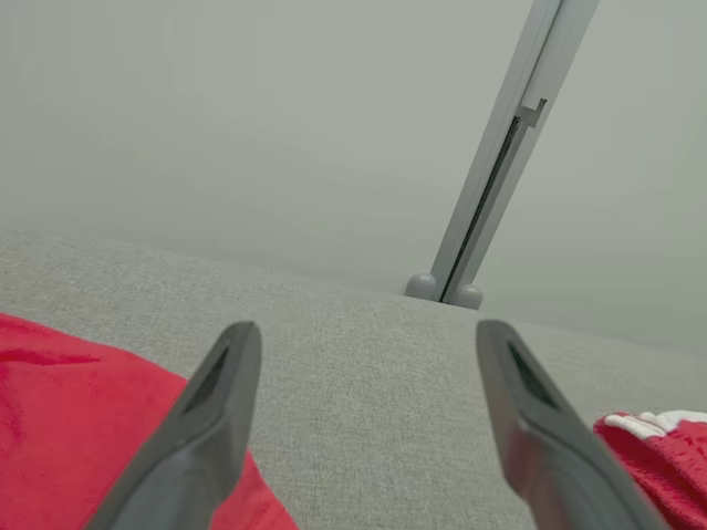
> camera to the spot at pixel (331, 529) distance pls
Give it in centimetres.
That's 20 cm.
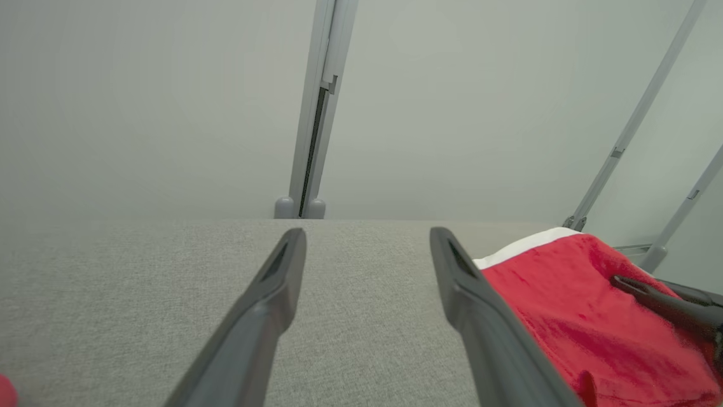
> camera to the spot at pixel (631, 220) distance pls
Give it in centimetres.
That's 122 cm.
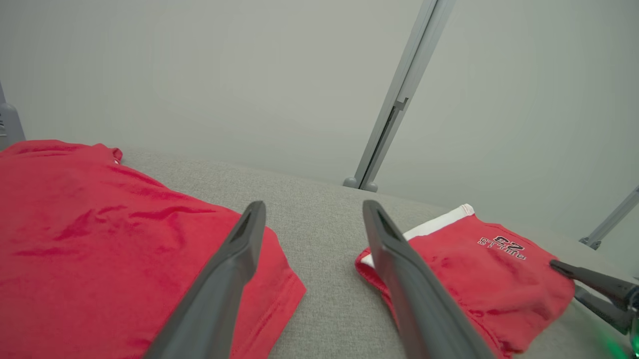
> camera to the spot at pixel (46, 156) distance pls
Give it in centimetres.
That's 23 cm.
